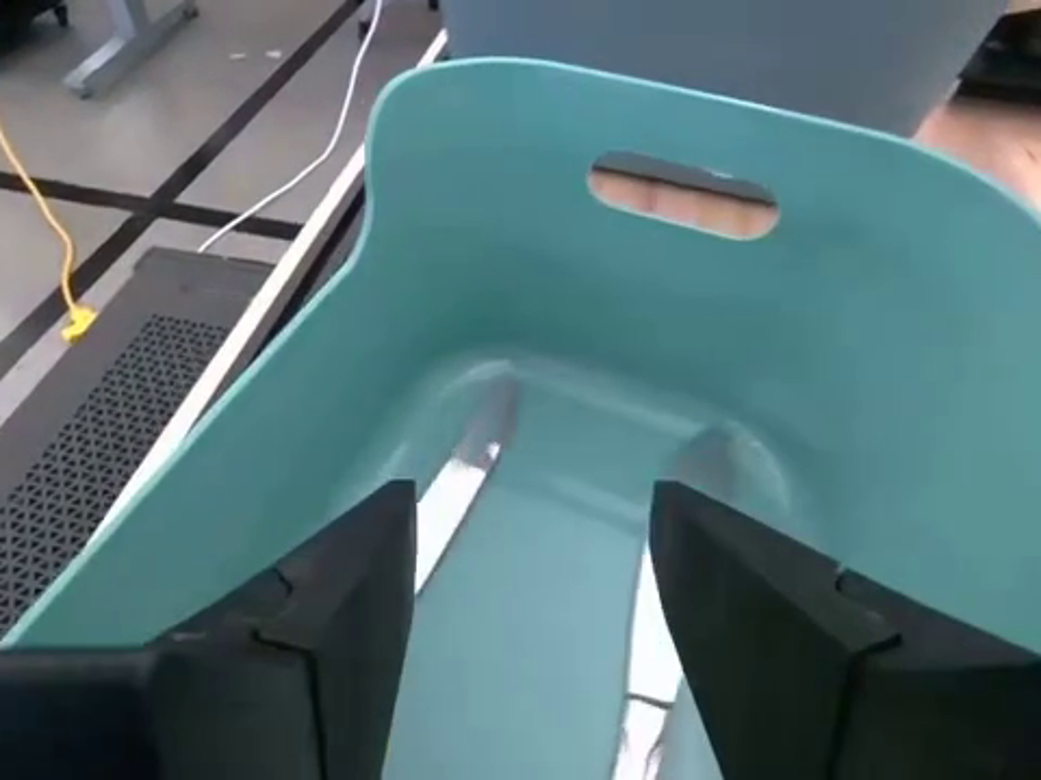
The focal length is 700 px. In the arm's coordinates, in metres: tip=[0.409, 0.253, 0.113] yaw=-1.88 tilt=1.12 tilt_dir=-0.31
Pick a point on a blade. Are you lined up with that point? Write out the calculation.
Blade: pixel (452, 495)
Spot straight below the gripper: (518, 753)
Gap right in the picture ≈ -0.020 m
Gap up in the picture ≈ 0.084 m
Picture right, in the arm's axes = (cos(yaw), sin(yaw)) = (cos(-1.88), sin(-1.88)) = (-0.304, -0.953)
Picture up, in the arm's axes = (-sin(yaw), cos(yaw)) = (0.953, -0.304)
Move = gap right * picture right + gap up * picture up = -0.020 * (-0.304, -0.953) + 0.084 * (0.953, -0.304) = (0.086, -0.006) m
Goal = tip + move = (0.409, 0.253) + (0.086, -0.006) = (0.495, 0.247) m
Distance to move = sqrt(0.086^2 + (-0.006)^2) = 0.086 m
Lined up (within 0.02 m)? 0.086 >= 0.02, so no
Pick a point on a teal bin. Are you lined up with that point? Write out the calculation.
Teal bin: pixel (870, 336)
Spot straight below the gripper: (518, 753)
Gap right in the picture ≈ 0.110 m
Gap up in the picture ≈ 0.098 m
Picture right, in the arm's axes = (cos(yaw), sin(yaw)) = (cos(-1.88), sin(-1.88)) = (-0.304, -0.953)
Picture up, in the arm's axes = (-sin(yaw), cos(yaw)) = (0.953, -0.304)
Move = gap right * picture right + gap up * picture up = 0.110 * (-0.304, -0.953) + 0.098 * (0.953, -0.304) = (0.060, -0.135) m
Goal = tip + move = (0.409, 0.253) + (0.060, -0.135) = (0.469, 0.118) m
Distance to move = sqrt(0.060^2 + (-0.135)^2) = 0.148 m
Lined up (within 0.02 m)? 0.148 >= 0.02, so no
